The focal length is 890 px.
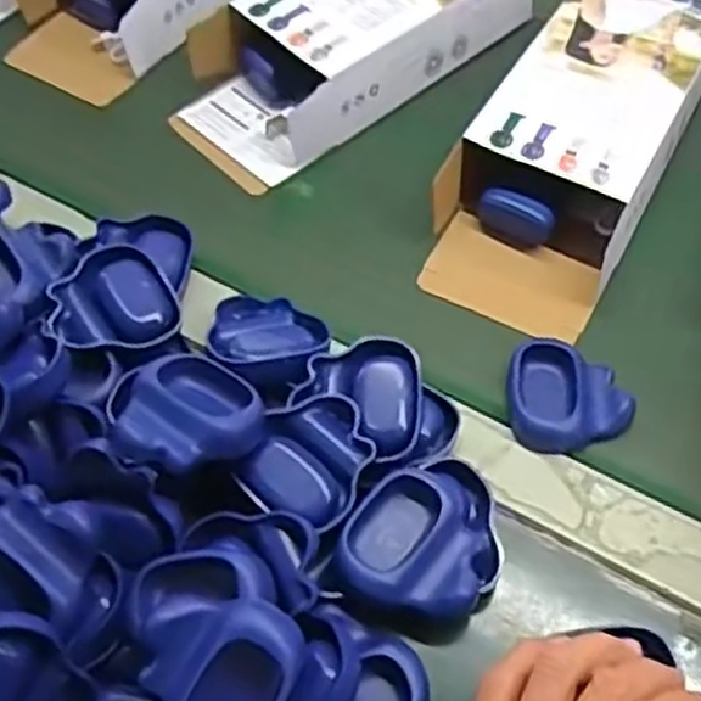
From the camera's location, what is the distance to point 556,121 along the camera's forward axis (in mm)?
487

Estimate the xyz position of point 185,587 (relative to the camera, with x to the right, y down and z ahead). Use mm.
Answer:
(-68, 97, 371)

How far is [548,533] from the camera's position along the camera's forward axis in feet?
1.36

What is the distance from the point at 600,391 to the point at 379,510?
5.17 inches

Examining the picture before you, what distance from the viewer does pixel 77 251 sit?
46.3 cm

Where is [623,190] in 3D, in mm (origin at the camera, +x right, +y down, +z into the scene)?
(144, -84, 465)

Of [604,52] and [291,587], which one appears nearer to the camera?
[291,587]

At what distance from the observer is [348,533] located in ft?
1.28

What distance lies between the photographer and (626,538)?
16.17 inches

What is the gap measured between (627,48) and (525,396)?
23.1 cm

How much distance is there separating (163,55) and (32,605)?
0.37m

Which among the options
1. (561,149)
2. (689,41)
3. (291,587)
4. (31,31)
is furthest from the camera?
(31,31)

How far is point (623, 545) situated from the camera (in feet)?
1.34

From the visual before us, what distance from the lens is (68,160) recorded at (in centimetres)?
55.5

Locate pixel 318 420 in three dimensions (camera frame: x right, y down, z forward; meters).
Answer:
(-0.015, 0.032, 0.416)

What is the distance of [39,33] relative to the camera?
1.934 ft

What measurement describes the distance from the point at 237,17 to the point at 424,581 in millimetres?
364

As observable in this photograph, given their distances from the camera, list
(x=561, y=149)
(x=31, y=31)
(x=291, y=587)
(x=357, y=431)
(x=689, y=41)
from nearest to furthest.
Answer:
1. (x=291, y=587)
2. (x=357, y=431)
3. (x=561, y=149)
4. (x=689, y=41)
5. (x=31, y=31)

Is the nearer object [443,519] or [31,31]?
[443,519]

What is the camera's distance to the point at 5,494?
0.36m

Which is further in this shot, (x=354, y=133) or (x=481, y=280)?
(x=354, y=133)

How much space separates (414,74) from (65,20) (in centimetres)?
23.8

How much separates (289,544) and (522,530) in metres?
0.11
